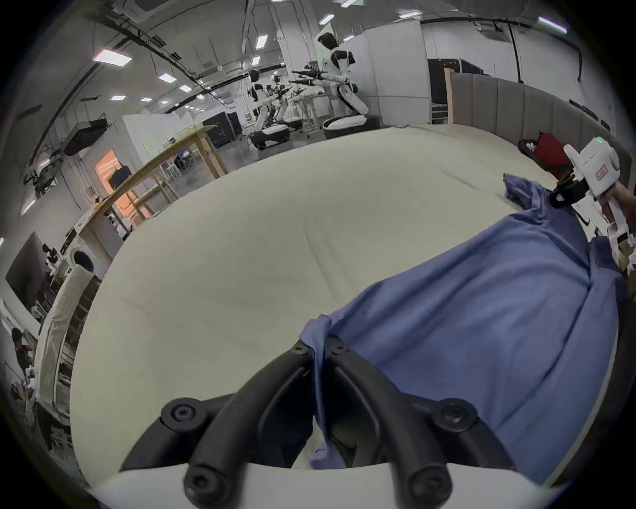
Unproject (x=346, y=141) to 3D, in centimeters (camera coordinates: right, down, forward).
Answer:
(11.8, -47.0, 68.1)

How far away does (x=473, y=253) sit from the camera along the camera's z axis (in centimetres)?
18.3

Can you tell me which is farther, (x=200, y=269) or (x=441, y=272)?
(x=200, y=269)

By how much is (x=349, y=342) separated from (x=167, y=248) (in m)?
0.510

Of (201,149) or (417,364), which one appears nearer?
(417,364)

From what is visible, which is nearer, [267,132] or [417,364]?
[417,364]

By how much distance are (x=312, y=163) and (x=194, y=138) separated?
1.210 meters

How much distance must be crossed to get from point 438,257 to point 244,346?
0.810 ft

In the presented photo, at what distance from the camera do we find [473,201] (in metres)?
0.266

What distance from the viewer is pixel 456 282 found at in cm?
16.2

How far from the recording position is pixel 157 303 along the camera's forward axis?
10.32 inches

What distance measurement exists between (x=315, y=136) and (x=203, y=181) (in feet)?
7.098

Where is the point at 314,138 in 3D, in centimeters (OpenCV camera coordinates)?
(-6.2, -193.7, 274.8)

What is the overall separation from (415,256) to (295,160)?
0.548 m

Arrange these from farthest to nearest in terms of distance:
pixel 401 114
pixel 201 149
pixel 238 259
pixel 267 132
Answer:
1. pixel 267 132
2. pixel 401 114
3. pixel 201 149
4. pixel 238 259

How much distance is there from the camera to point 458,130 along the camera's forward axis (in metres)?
0.648

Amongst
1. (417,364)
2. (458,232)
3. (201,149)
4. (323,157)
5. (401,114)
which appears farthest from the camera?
(401,114)

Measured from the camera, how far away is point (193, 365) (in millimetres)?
173

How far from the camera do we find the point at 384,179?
37.5 cm

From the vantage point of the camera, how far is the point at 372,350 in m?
0.136

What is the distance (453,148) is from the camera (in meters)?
0.466

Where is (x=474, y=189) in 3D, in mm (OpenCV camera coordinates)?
(329, -138, 291)

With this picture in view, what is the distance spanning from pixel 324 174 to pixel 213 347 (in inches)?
17.32
